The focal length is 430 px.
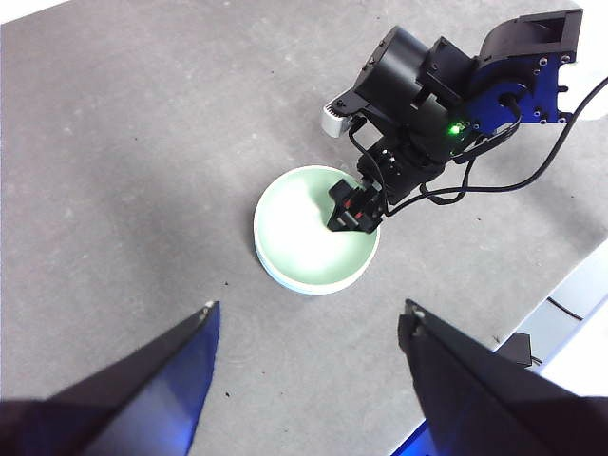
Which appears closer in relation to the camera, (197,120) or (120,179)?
(120,179)

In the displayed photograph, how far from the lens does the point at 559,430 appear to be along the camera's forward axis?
0.063 metres

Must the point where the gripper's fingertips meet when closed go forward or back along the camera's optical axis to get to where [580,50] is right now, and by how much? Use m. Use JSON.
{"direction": "forward", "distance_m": 0.166}

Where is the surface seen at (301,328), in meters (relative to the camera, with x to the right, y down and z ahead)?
(-0.011, 0.116, 0.503)

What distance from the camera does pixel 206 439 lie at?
0.442m

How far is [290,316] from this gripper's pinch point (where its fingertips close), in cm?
39.2

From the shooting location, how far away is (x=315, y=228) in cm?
53.1

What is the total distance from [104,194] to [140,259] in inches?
4.10

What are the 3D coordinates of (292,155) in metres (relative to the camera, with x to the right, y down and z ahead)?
(-0.027, -0.104, 0.612)

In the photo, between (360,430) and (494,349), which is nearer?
(360,430)

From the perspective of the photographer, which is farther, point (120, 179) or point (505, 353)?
point (505, 353)

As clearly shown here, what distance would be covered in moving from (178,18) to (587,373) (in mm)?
771

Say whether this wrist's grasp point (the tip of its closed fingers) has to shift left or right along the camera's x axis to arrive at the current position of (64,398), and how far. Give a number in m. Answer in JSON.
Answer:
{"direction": "left", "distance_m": 0.044}

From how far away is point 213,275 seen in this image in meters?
0.518

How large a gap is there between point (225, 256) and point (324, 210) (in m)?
0.135

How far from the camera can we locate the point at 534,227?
607 millimetres

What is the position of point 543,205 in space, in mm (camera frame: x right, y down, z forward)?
(336, -33, 626)

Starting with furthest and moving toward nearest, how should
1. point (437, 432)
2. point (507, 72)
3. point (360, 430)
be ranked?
point (360, 430) → point (507, 72) → point (437, 432)

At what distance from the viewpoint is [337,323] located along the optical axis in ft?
1.677

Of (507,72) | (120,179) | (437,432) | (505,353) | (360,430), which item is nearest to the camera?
(437,432)

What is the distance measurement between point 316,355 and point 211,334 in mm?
391

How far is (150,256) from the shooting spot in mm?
521

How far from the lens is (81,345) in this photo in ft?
1.534

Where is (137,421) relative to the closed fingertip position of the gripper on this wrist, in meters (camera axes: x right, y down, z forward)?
(-0.033, 0.006, -0.042)

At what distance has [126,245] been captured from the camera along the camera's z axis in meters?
0.523

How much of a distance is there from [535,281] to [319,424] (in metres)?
0.335

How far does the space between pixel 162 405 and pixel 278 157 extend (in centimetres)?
53.4
